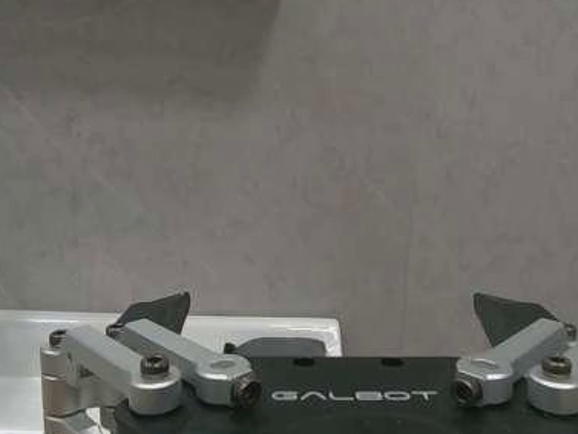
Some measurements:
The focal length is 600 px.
depth of the point at <305, 109> Approx. 25.9 inches.
At what distance from the camera does the point at <29, 424> appear? Approx. 24.0 inches.
How far from the camera would you say the point at <59, 92> is? Approx. 25.0 inches.
How far is the point at <285, 187> from me, looking through this camera? Approx. 26.7 inches.
what is distance of the point at <151, 236> to the camera Approx. 26.7 inches.
What distance separates the point at <198, 286> from the camera? Approx. 27.5 inches.
distance camera the point at <92, 54> Approx. 24.7 inches.
